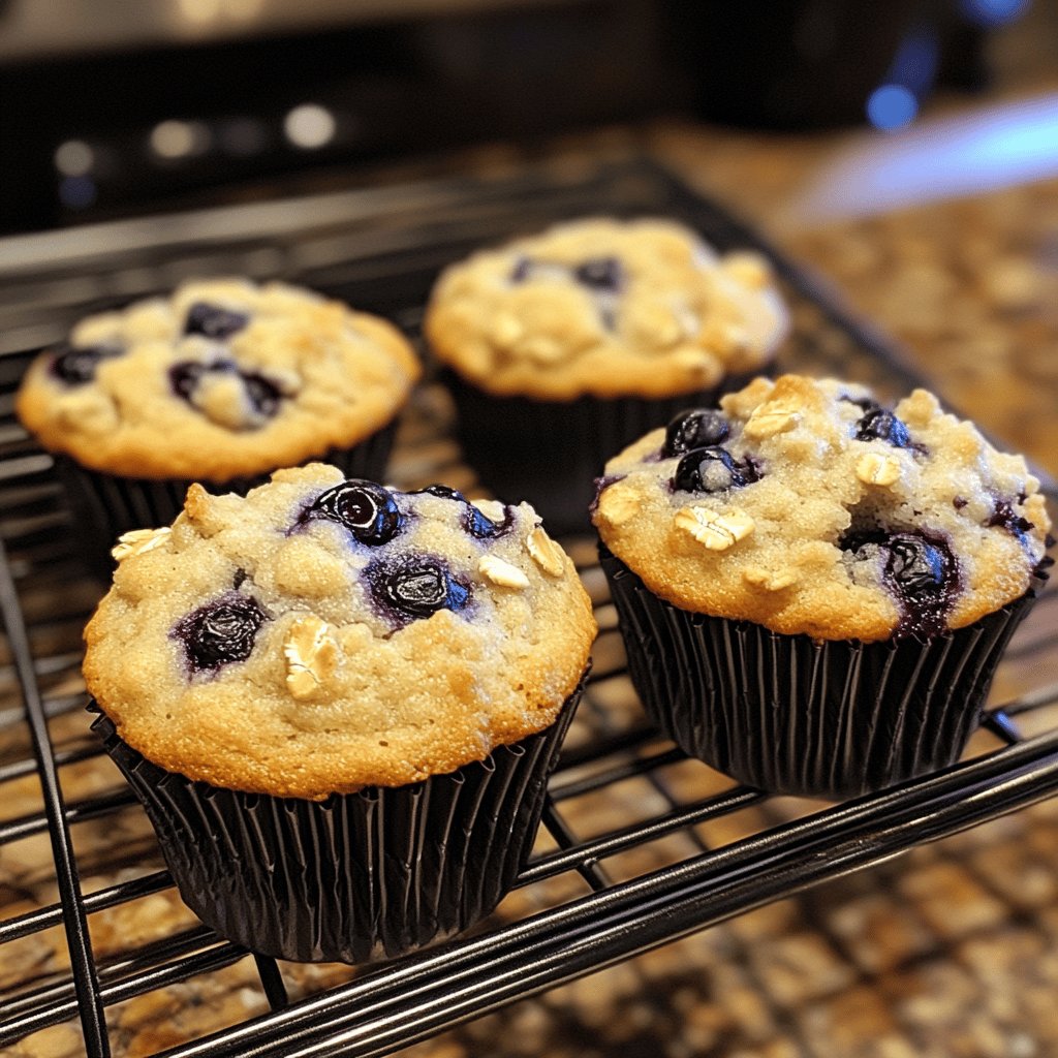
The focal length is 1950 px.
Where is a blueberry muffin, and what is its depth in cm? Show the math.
Location: (339, 705)
Edge pixels: (258, 951), (410, 493)
Span in pixels = sqrt((410 - 258)^2 + (951 - 493)^2) = 483 px
Actual span: about 7.1 cm
Depth = focal length * actual span / span in pixels = 1950 * 7.1 / 483 = 28.7 cm
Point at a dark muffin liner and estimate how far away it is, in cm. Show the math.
Location: (347, 851)
Edge pixels: (165, 861), (533, 835)
Span in pixels = sqrt((533 - 165)^2 + (861 - 835)^2) = 369 px
Actual span: about 5.5 cm
Depth = focal length * actual span / span in pixels = 1950 * 5.5 / 369 = 29.1 cm
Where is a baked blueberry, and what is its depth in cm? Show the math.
Location: (912, 576)
Edge pixels: (876, 529), (944, 626)
Span in pixels = sqrt((944 - 876)^2 + (626 - 529)^2) = 118 px
Actual span: about 1.8 cm
Depth = focal length * actual span / span in pixels = 1950 * 1.8 / 118 = 29.7 cm
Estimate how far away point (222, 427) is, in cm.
35.7
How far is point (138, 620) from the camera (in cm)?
29.2
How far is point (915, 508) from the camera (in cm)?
30.1
